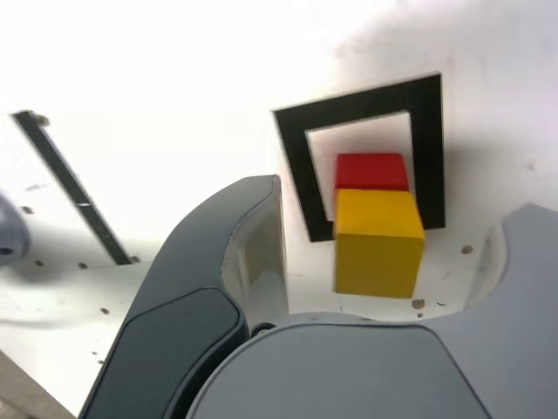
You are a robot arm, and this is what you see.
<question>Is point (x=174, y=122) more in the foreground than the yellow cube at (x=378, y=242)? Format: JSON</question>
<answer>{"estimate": false}</answer>
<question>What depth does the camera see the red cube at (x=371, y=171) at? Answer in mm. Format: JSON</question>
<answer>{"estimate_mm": 197}</answer>
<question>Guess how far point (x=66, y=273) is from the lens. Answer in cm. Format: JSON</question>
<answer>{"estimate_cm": 34.3}</answer>
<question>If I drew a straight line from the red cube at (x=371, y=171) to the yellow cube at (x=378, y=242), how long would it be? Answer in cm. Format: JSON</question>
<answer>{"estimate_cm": 5.6}</answer>
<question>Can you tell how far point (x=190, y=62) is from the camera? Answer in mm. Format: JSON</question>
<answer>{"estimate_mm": 204}</answer>
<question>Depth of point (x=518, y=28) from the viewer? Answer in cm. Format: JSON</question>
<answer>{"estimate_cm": 16.7}</answer>
